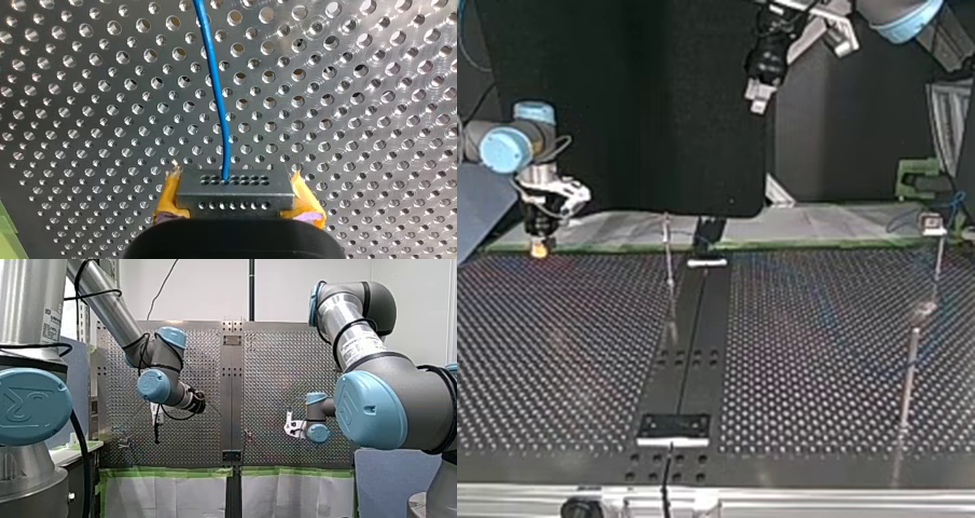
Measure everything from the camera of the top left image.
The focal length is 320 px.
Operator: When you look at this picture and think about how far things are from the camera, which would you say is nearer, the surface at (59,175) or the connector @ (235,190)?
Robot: The connector @ (235,190)
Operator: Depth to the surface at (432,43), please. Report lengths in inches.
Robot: About 8.0 in
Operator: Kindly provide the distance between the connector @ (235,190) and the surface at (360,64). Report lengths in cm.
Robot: About 14.7 cm
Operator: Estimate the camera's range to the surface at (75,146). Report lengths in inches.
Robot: About 10.8 in
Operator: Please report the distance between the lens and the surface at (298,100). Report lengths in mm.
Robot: About 237 mm
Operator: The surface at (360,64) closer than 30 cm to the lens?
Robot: Yep
